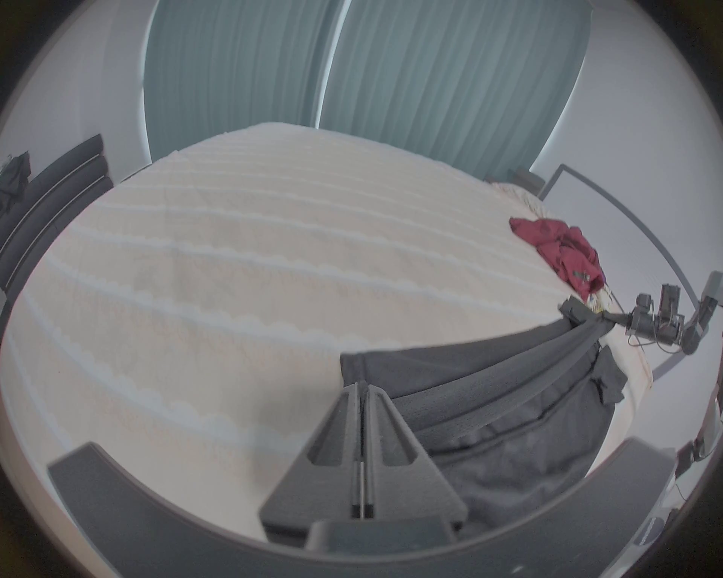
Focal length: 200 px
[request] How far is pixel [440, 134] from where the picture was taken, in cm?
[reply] Around 116.8 centimeters
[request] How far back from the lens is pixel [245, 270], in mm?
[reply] Around 176 millimeters
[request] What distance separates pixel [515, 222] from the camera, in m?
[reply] Around 0.528 meters
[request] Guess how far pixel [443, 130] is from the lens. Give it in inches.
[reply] Around 44.9 inches
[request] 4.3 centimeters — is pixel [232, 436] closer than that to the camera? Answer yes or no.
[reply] No
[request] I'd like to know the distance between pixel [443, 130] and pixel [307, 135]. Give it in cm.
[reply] Around 108.7 centimeters
